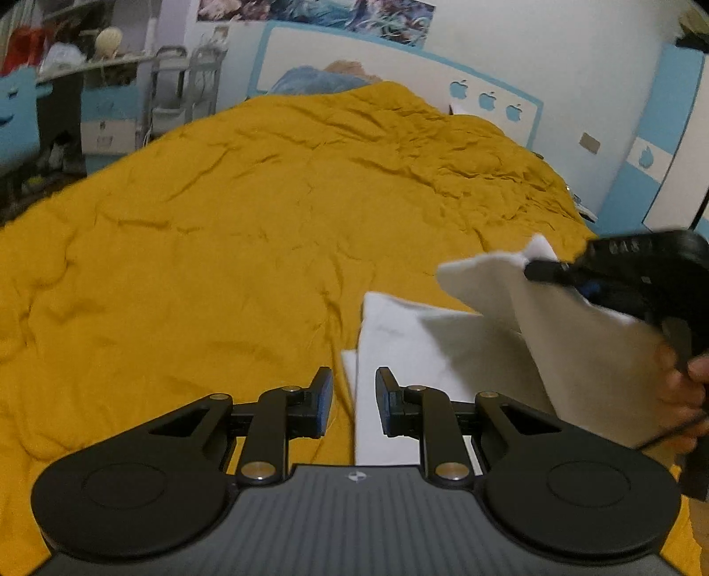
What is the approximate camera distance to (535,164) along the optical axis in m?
1.188

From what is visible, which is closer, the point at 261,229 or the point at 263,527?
the point at 263,527

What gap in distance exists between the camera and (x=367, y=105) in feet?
3.529

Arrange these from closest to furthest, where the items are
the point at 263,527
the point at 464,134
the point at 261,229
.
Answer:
the point at 263,527 → the point at 261,229 → the point at 464,134

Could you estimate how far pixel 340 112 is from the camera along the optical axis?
3.290 ft

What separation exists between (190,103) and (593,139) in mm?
2316

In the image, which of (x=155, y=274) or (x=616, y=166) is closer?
(x=155, y=274)

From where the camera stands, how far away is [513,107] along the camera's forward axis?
1.415 metres

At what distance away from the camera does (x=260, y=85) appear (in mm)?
1401

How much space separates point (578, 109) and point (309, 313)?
206.6cm

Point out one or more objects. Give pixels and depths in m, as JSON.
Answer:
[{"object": "white-and-blue headboard", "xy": [399, 65], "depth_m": 1.345}, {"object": "white garment", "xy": [399, 345], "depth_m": 0.341}, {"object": "mustard-yellow duvet", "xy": [247, 231], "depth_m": 0.443}]

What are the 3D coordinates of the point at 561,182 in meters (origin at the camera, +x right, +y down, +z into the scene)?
(0.976, -0.543, 1.278)

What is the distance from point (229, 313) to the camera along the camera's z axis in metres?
0.317

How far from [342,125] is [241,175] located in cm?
53.8

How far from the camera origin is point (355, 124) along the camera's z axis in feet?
3.282

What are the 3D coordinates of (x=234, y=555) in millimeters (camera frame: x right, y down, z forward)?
(-20, 42, 38)

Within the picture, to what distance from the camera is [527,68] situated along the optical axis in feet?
4.259

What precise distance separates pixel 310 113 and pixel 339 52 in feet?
2.433
